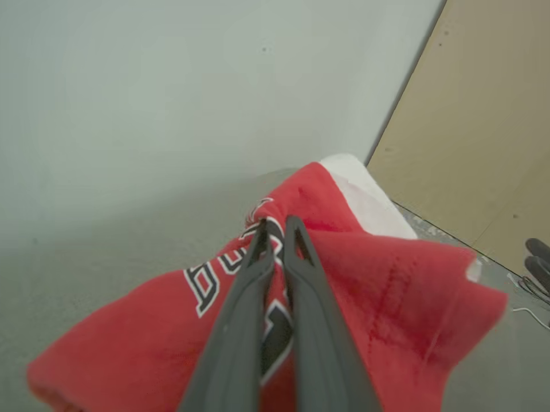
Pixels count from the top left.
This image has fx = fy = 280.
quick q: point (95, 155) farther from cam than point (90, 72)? Yes.
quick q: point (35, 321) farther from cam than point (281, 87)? No.
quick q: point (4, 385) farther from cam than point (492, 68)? No.
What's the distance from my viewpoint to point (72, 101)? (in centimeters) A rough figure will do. ~36 cm.
